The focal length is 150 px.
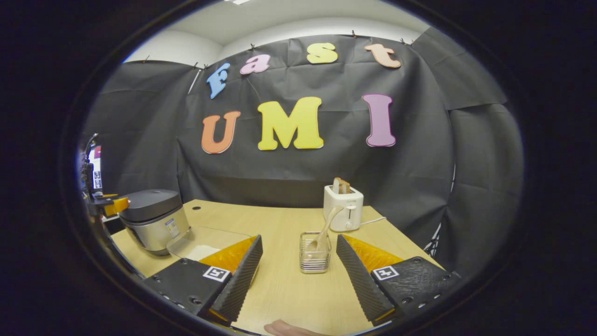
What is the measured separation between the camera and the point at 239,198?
3.011ft

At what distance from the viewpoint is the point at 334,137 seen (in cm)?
71.3

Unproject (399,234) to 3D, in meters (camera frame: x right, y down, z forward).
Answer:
(0.399, 0.230, 0.468)

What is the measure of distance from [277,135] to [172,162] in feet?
3.18

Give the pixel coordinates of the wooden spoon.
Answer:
(325,228)

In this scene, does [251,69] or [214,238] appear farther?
[251,69]

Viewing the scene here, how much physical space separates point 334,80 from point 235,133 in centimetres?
68.9

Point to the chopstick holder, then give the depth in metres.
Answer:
[315, 253], 0.324 metres

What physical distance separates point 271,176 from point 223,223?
0.38 m

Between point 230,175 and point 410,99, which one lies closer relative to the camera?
point 410,99

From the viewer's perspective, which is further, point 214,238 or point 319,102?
point 319,102

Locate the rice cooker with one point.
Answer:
(151, 219)

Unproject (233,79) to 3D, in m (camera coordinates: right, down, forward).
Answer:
(-0.465, -0.867, 0.829)

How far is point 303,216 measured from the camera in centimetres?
73.4

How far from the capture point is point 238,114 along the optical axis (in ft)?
2.80

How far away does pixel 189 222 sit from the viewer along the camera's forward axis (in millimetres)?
608

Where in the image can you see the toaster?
(347, 206)

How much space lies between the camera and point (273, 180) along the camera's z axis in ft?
2.73

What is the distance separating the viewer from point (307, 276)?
12.69 inches

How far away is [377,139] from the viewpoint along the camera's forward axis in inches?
25.33

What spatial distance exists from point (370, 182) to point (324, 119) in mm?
429
